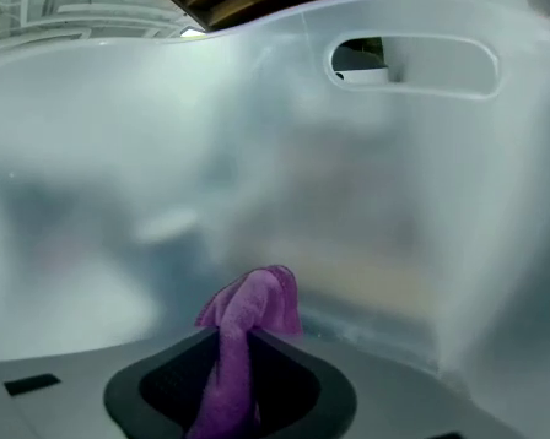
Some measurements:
Point column 314, row 152 sits 783 mm from the camera.
The 3D distance between point column 338, row 180 and point column 314, row 152 comes to 152 mm.
The vector from point column 393, row 115 to point column 346, row 157 has a length of 313 mm.
Point column 354, row 112 appears at a camera distance of 765 mm.
Relative to the camera, point column 404, row 178 sits at a depth of 700 mm.
